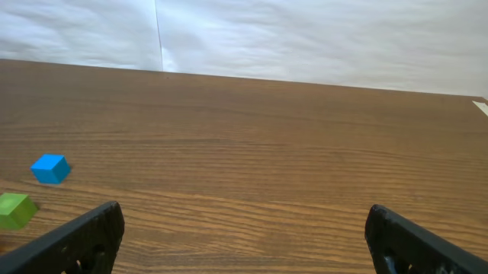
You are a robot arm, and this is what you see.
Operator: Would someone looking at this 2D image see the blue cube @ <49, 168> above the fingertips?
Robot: Yes.
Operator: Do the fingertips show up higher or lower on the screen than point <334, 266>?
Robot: Higher.
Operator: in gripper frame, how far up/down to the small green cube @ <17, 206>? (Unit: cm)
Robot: Down 11.1 centimeters.
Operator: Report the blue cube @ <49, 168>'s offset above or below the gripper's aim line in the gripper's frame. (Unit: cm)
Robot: Down 10.2 centimeters.
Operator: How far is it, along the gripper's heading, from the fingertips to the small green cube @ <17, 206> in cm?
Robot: About 11.8 centimeters.
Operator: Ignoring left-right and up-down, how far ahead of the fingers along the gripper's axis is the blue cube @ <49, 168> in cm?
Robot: About 17.4 centimeters.
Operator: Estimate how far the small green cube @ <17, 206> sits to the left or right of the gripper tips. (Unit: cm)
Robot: Left 23.9 centimeters.
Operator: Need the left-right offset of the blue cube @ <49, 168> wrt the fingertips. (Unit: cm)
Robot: Left 24.2 centimeters.
